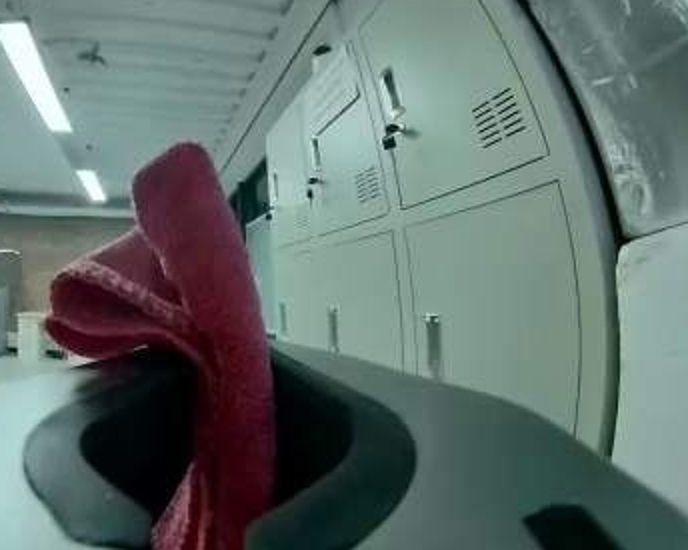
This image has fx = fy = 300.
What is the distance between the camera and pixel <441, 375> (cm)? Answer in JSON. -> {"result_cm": 51.1}
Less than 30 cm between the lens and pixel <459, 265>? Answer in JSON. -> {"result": false}
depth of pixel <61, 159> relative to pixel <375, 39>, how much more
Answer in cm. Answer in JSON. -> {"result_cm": 161.1}
